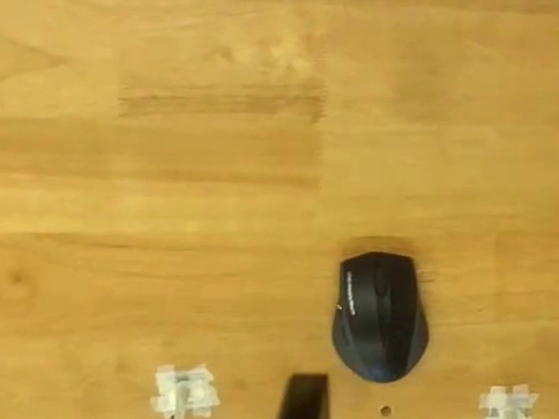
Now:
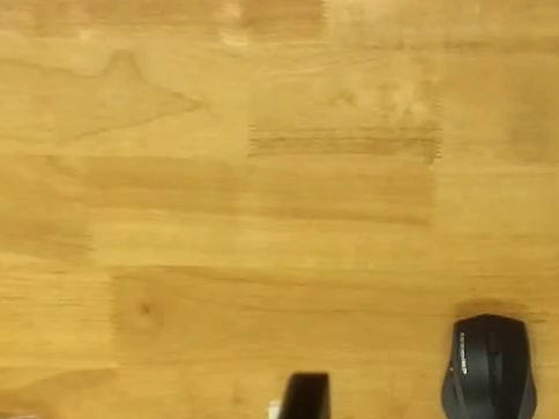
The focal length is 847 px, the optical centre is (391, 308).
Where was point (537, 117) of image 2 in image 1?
[425, 73]
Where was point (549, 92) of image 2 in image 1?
[437, 48]
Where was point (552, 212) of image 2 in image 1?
[442, 172]
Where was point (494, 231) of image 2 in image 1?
[383, 192]
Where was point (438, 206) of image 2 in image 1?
[324, 166]
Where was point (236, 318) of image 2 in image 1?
[115, 285]
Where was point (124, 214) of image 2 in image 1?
out of view
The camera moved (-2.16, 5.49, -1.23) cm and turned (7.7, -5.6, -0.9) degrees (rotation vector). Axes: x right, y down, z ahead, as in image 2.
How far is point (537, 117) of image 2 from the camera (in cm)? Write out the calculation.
In image 1: (425, 73)
Lens distortion: small
With the camera's turn undone = (425, 73) rotated by (-7.7, 5.6, 0.9) degrees = (509, 192)
Disparity in y = 192 − 117 = 75 px
Pixels from centre = 192 − 308 = -116 px
Depth = (focal length × move down − pixels from centre × move ahead) / disparity = (847 × 5.49 − (-116) × (-1.23)) / 75 = (4650.03 − 142.68) / 75 = 4507.35 / 75 = 60.1 cm
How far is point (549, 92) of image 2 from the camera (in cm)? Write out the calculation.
In image 1: (437, 48)
Lens distortion: small
With the camera's turn undone = (437, 48) rotated by (-7.7, 5.6, 0.9) degrees = (521, 168)
Disparity in y = 168 − 92 = 76 px
Pixels from centre = 168 − 308 = -140 px
Depth = (focal length × move down − pixels from centre × move ahead) / disparity = (847 × 5.49 − (-140) × (-1.23)) / 76 = (4650.03 − 172.2) / 76 = 4477.83 / 76 = 58.9 cm
